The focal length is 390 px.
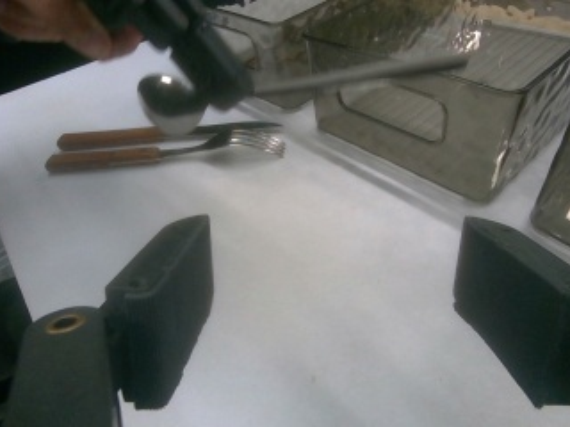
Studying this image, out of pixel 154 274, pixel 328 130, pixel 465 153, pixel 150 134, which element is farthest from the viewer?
pixel 150 134

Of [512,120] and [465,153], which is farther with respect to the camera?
[465,153]

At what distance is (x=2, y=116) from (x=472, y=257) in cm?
49.5

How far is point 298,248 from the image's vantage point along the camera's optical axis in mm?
233

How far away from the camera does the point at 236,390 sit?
179 mm

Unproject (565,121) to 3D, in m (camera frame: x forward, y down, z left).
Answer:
(0.260, -0.064, -0.195)

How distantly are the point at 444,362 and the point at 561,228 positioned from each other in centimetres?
9.8

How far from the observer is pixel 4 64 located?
0.98 m

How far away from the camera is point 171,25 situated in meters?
0.18

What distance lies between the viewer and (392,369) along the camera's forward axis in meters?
0.17

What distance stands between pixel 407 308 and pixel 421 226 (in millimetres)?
57

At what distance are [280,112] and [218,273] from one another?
17.5 centimetres

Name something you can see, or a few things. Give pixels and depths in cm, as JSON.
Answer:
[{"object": "held spoon", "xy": [173, 100], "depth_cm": 21.7}]

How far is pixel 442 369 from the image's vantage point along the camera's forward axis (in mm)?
170

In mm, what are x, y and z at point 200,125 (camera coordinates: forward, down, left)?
(343, -78, 74)

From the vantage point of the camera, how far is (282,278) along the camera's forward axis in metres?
0.22

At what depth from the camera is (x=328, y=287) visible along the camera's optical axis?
21.0 centimetres

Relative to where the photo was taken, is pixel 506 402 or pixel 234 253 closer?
pixel 506 402
